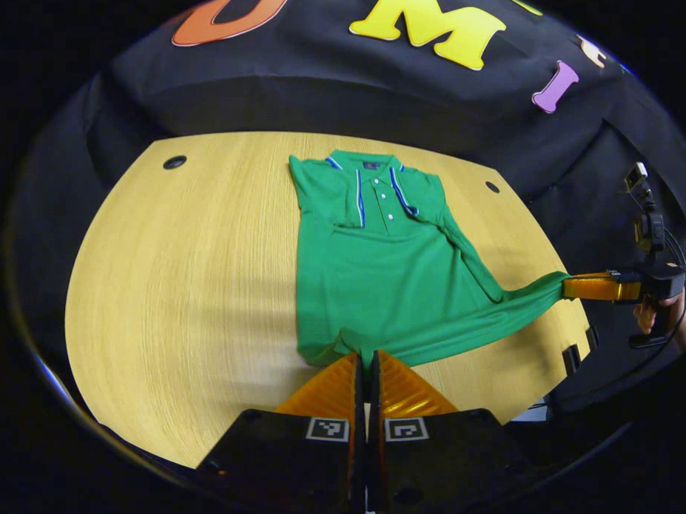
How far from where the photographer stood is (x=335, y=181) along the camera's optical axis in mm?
406

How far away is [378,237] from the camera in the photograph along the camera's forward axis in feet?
1.109

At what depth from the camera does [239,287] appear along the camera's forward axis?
0.261 meters

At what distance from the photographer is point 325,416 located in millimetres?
76

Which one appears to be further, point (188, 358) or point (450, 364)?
point (450, 364)

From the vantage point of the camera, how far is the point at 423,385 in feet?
0.314

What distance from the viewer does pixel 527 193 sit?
73.1 centimetres

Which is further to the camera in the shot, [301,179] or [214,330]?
[301,179]

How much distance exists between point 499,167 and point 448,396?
2.674 feet

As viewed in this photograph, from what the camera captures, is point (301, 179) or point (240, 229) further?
point (301, 179)

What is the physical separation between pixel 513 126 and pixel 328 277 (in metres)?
0.720

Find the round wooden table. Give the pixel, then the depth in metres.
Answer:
[195,285], 0.249 metres

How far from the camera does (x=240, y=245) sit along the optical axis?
295mm

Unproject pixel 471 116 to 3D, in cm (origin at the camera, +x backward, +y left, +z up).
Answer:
(-45.4, -32.3, 43.1)

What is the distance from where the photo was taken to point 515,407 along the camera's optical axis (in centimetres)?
20.3

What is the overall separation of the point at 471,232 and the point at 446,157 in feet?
1.174

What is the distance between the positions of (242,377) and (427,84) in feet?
2.286

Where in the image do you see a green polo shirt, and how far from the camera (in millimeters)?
[382, 272], 306 millimeters

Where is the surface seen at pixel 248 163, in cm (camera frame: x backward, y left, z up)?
(-40.4, 19.0, 20.4)
